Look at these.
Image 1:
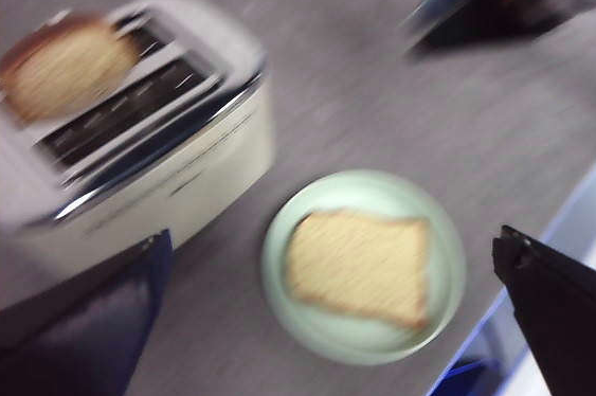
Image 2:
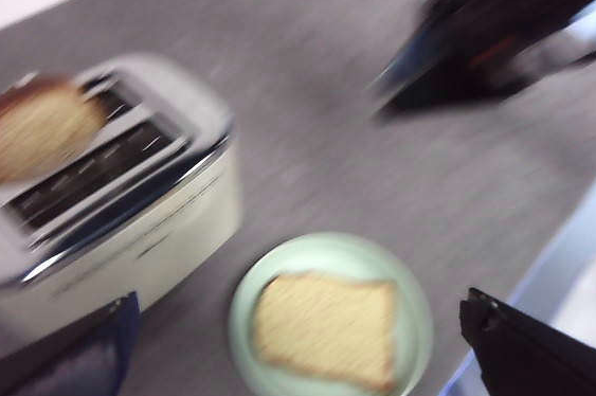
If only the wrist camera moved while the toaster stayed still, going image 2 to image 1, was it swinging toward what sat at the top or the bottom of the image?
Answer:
The bottom
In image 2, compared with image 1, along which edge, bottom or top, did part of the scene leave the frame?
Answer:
Bottom
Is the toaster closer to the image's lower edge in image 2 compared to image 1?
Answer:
Yes
